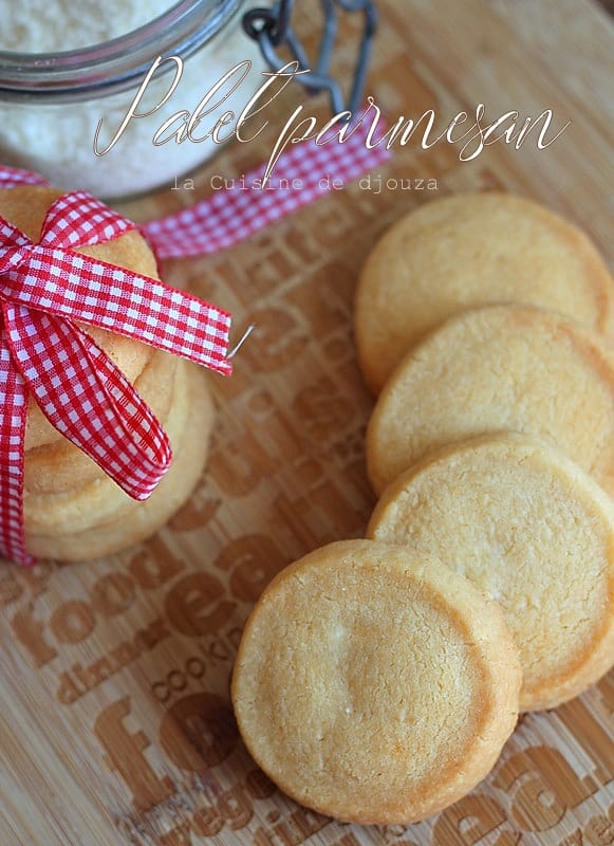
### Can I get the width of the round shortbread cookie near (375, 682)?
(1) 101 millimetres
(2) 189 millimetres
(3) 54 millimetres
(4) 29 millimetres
3

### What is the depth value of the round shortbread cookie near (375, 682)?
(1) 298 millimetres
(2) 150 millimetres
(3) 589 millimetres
1

